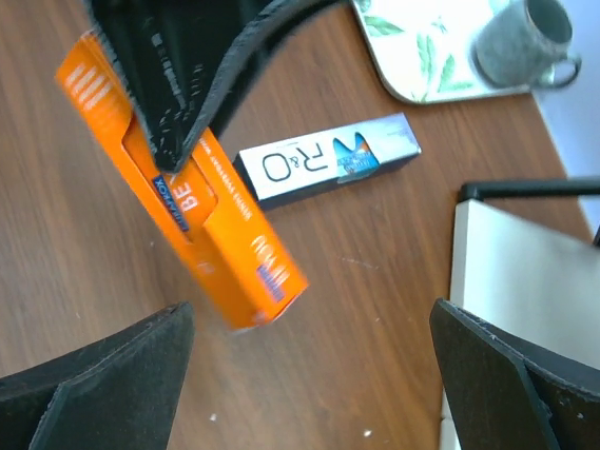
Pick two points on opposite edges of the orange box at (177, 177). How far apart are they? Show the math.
Physical size: about 5.1 cm
Edges: (142, 202), (221, 147)
Apparent size = sqrt((221 - 142)^2 + (202 - 147)^2) = 96 px
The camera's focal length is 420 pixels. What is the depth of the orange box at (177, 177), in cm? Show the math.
Distance from the camera = focal length * physical size / apparent size = 420 * 5.1 / 96 = 22.3 cm
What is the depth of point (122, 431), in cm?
9.6
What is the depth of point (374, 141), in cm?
40.7
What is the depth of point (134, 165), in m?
0.204
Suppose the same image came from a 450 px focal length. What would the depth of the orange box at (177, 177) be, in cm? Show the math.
Distance from the camera = focal length * physical size / apparent size = 450 * 5.1 / 96 = 23.9 cm
